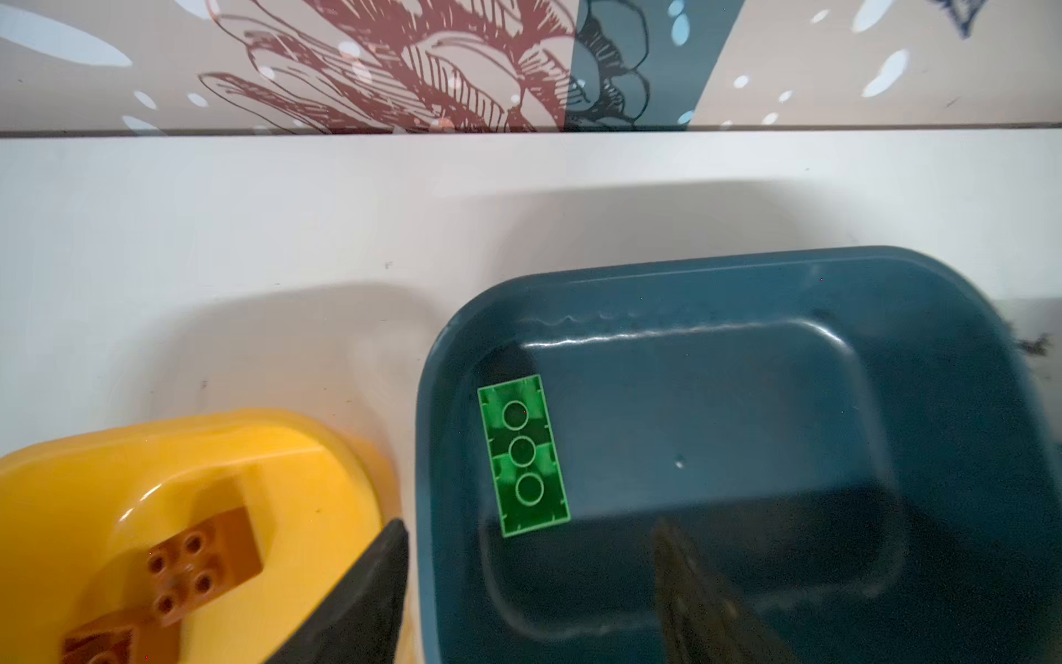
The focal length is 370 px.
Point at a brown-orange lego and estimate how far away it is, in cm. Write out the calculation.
Position in the image: (208, 559)
Edges: (182, 531), (220, 595)
Size in the image = √((220 - 182)² + (595 - 531)²) = 74 px
Physical size ≈ 3.1 cm
Distance = focal length · physical size / size in the image = 370 · 3.1 / 74 = 15.5 cm
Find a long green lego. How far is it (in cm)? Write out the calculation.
Position in the image: (529, 482)
Edges: (490, 462), (555, 448)
Size in the image = √((555 - 490)² + (462 - 448)²) = 66 px
Physical size ≈ 3.1 cm
Distance = focal length · physical size / size in the image = 370 · 3.1 / 66 = 17.4 cm
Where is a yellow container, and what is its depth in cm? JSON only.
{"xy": [97, 494], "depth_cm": 16.5}
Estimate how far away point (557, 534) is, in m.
0.189
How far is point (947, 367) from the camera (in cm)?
17.1
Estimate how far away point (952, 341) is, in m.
0.168
